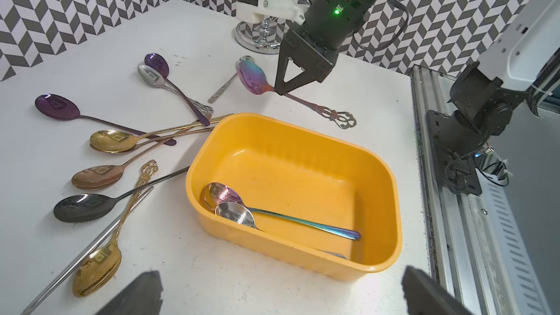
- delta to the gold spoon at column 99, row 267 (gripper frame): Left by 17 centimeters; down by 14 centimeters; forward by 11 centimeters
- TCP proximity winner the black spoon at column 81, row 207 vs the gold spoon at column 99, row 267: The gold spoon
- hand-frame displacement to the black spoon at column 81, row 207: Left by 21 centimeters; down by 11 centimeters; forward by 16 centimeters
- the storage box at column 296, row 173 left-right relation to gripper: Right
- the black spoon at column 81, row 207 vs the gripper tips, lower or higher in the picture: Higher
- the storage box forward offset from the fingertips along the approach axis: 25 centimeters
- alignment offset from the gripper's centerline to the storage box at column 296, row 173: Right by 5 centimeters; down by 14 centimeters
